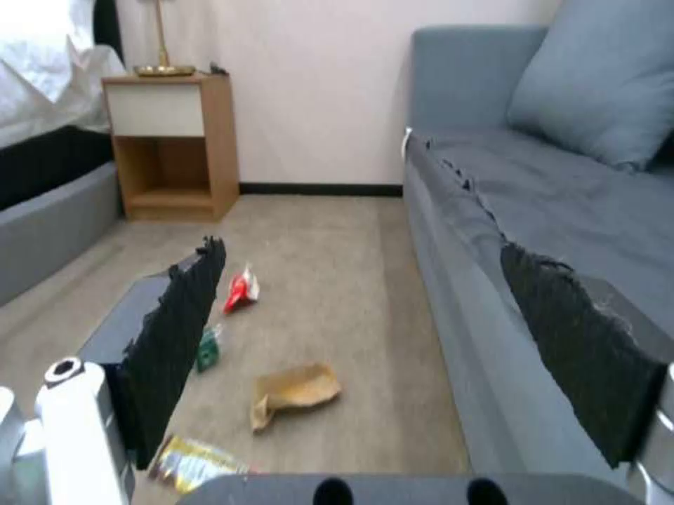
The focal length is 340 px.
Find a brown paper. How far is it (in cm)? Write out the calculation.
Pixel: (302, 386)
Opposite edges: (251, 407), (333, 371)
Apparent size = sqrt((333 - 251)^2 + (407 - 371)^2) = 90 px
Real size ≈ 17.2 cm
Distance = focal length * real size / apparent size = 340 * 17.2 / 90 = 65.0 cm
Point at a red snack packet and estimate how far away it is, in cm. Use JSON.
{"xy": [244, 288], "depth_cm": 95.4}
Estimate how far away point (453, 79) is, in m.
1.373
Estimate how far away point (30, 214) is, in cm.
100.7
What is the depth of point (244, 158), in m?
1.696
